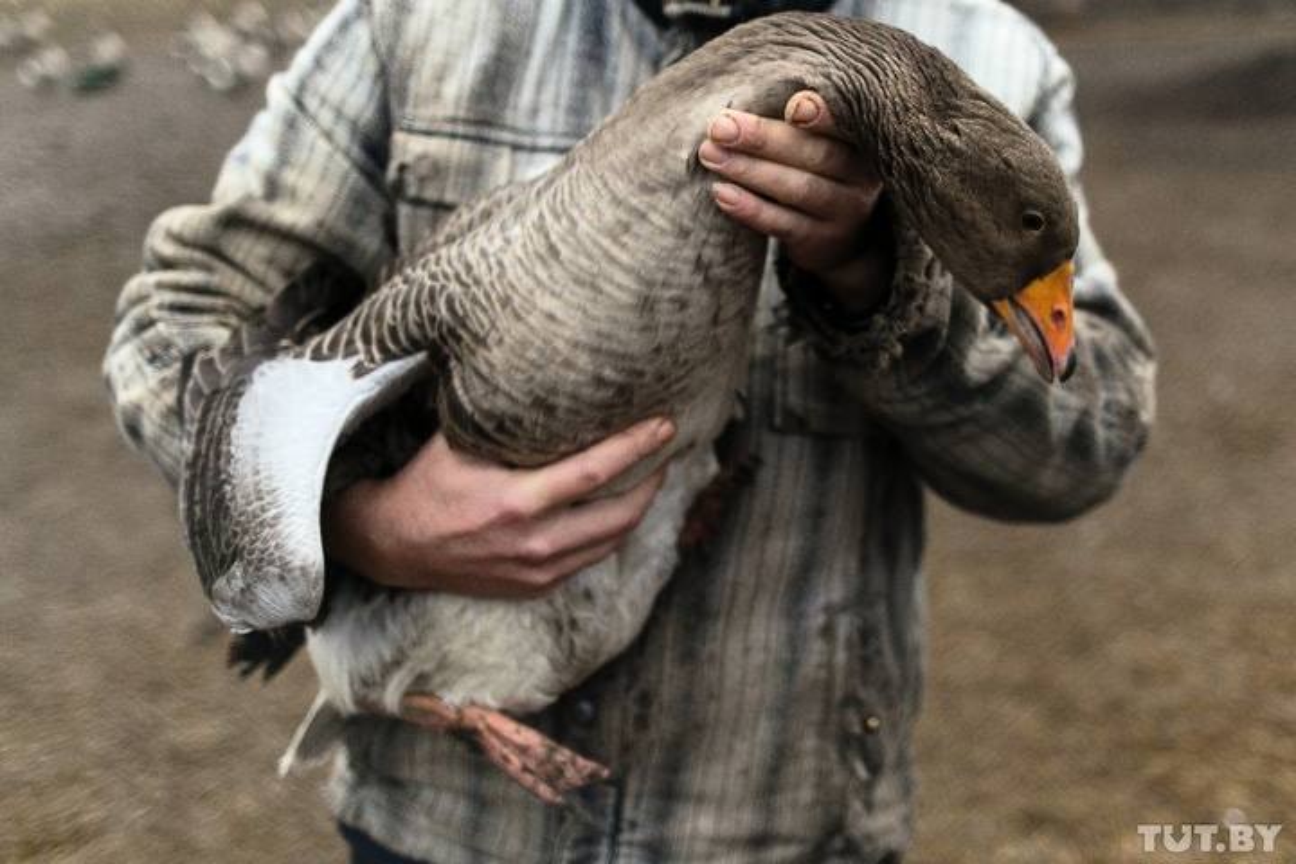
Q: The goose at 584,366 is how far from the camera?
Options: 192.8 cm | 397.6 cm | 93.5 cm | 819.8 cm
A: 93.5 cm
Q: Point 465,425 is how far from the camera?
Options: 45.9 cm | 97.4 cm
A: 97.4 cm
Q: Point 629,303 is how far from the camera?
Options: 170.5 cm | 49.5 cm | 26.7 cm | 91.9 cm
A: 91.9 cm
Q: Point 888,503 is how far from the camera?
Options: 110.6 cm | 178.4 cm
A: 110.6 cm
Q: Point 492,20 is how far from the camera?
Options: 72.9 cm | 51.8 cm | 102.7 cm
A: 102.7 cm
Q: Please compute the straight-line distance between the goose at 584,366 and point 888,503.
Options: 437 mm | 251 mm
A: 251 mm
